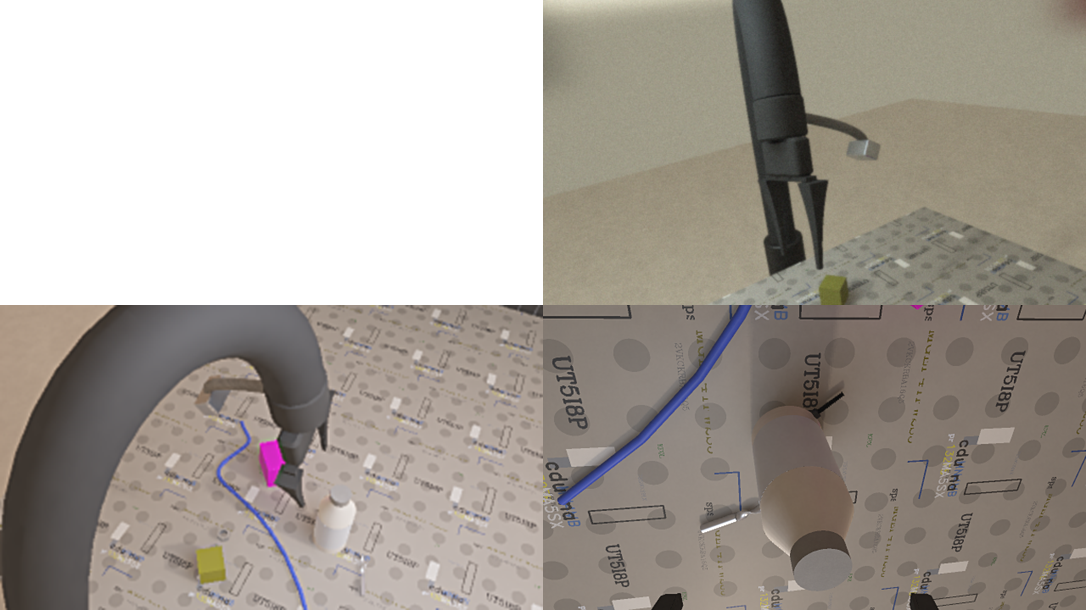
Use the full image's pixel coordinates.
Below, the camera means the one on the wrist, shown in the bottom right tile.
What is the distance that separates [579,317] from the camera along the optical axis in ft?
0.828

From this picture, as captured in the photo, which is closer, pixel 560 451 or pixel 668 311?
pixel 668 311

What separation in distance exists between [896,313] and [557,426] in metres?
0.239

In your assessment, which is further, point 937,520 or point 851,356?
point 937,520

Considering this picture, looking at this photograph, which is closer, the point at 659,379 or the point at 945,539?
the point at 659,379

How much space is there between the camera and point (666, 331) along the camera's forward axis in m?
0.266

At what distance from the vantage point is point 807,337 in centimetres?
28.5

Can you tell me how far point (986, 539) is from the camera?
43.1cm

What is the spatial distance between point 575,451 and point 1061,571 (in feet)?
1.654

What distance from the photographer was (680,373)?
0.924 feet

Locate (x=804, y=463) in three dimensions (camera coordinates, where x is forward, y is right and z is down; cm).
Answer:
(24.5, -0.6, 0.4)

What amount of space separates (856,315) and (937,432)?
121 mm

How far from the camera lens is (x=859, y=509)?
0.377 m

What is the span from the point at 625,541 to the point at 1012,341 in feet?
1.110

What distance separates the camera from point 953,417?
0.343m

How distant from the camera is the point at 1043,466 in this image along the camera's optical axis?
0.391 metres

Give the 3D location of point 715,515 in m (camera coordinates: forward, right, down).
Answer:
(0.350, -0.081, 0.048)
